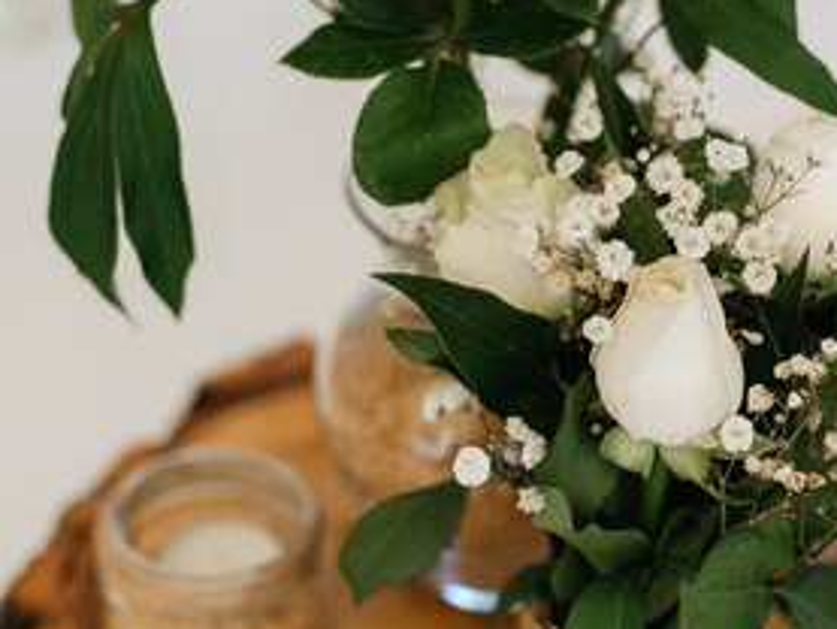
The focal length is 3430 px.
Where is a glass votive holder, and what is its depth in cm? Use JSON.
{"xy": [213, 570], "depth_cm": 102.9}
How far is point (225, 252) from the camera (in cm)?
125.6
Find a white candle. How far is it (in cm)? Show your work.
Position in the image: (219, 548)
Edges: (158, 557), (279, 542)
Span in the image = sqrt((279 - 158)**2 + (557 - 542)**2) = 122 px
True span ~ 3.7 cm
Depth = focal length * true span / span in the image = 3430 * 3.7 / 122 = 104.0 cm
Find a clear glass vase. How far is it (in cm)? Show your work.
Position in the image: (412, 418)
Edges: (352, 195), (484, 612)
Span in the image = sqrt((484 - 352)**2 + (612 - 195)**2) = 437 px
True span ~ 13.1 cm
Depth = focal length * true span / span in the image = 3430 * 13.1 / 437 = 102.8 cm
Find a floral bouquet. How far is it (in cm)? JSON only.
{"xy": [693, 443], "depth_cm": 85.1}
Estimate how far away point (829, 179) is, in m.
0.882
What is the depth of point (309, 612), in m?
1.022
